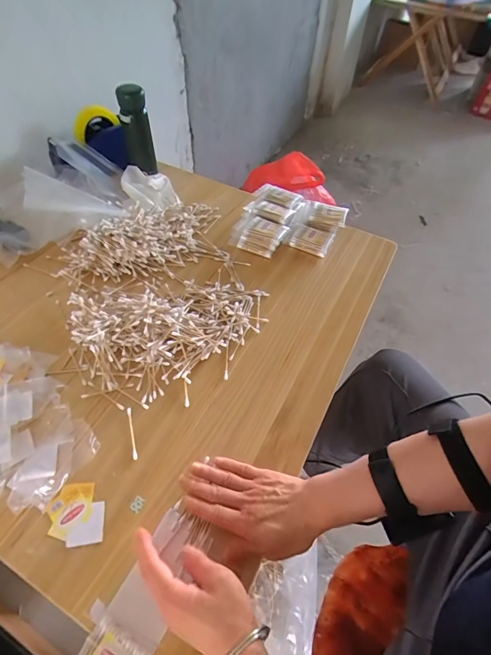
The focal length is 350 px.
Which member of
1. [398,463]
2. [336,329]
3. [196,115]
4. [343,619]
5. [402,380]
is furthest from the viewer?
[196,115]

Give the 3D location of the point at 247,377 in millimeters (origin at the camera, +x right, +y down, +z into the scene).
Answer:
(3, 81, 566)

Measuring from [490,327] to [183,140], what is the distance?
132.8 cm

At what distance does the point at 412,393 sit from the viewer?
0.576 metres

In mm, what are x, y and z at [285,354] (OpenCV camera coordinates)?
(70, 48, 613)

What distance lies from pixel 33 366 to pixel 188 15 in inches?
44.04

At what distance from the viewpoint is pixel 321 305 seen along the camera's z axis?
0.681 meters

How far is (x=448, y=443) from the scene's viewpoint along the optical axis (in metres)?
0.368

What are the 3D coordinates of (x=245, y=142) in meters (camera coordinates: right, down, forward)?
(-0.002, -0.937, 1.783)

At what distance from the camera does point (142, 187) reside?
0.809 meters

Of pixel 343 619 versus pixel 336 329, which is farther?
pixel 336 329

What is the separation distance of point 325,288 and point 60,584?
1.994 ft

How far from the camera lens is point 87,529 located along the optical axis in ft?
1.398

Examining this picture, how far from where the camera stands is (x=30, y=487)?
442 mm

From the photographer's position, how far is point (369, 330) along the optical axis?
1.321m

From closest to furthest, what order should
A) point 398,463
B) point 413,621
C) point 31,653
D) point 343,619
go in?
point 398,463 → point 413,621 → point 343,619 → point 31,653

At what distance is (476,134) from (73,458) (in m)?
2.328

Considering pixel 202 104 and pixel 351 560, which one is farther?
pixel 202 104

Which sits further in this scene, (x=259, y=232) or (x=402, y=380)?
(x=259, y=232)

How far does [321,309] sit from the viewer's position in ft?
2.218

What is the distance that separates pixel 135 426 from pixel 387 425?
39.2 centimetres

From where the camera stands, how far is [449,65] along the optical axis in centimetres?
205.8

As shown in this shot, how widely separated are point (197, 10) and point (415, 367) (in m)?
1.207
